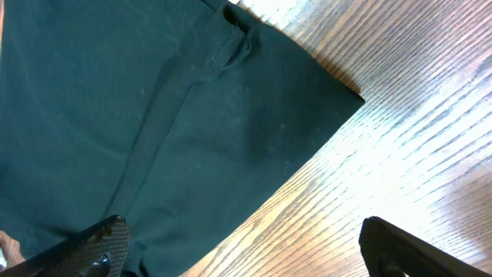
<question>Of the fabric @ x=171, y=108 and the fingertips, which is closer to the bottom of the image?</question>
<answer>the fingertips</answer>
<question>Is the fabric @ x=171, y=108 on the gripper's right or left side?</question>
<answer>left</answer>
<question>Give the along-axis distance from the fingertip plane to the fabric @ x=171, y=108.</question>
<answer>roughly 15.1 cm</answer>
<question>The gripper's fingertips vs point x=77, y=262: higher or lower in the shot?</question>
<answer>higher</answer>
